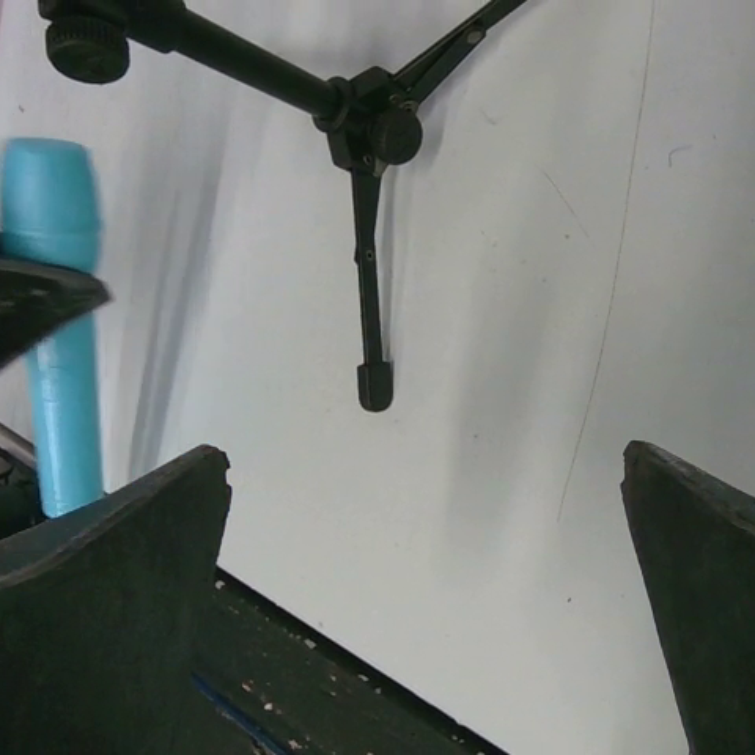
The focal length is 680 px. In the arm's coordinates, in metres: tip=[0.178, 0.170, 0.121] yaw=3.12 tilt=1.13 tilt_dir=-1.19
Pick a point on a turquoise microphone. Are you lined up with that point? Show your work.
Turquoise microphone: at (47, 187)
Where the gripper would land, going straight down: (630, 454)
Error right in the picture ≈ -0.217 m
Error up in the picture ≈ 0.116 m
Picture right, in the arm's axes = (cos(yaw), sin(yaw)) = (cos(3.12), sin(3.12)) = (-1.000, 0.022)
Picture up, in the arm's axes = (-sin(yaw), cos(yaw)) = (-0.022, -1.000)
Move = error right × picture right + error up × picture up = -0.217 × (-1.000, 0.022) + 0.116 × (-0.022, -1.000) = (0.214, -0.121) m
Goal = tip + move = (0.178, 0.170) + (0.214, -0.121) = (0.392, 0.049) m
Length of the move = √(0.214² + (-0.121)²) = 0.246 m
Lined up (within 0.02 m)? 0.246 ≥ 0.02, so no
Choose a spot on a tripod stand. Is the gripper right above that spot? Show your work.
Tripod stand: at (364, 106)
Where the gripper would land, going straight down: (630, 454)
Error right in the picture ≈ -0.087 m
Error up in the picture ≈ 0.137 m
Picture right, in the arm's axes = (cos(yaw), sin(yaw)) = (cos(3.12), sin(3.12)) = (-1.000, 0.022)
Picture up, in the arm's axes = (-sin(yaw), cos(yaw)) = (-0.022, -1.000)
Move = error right × picture right + error up × picture up = -0.087 × (-1.000, 0.022) + 0.137 × (-0.022, -1.000) = (0.084, -0.139) m
Goal = tip + move = (0.178, 0.170) + (0.084, -0.139) = (0.262, 0.031) m
Length of the move = √(0.084² + (-0.139)²) = 0.162 m
Lined up (within 0.02 m)? 0.162 ≥ 0.02, so no
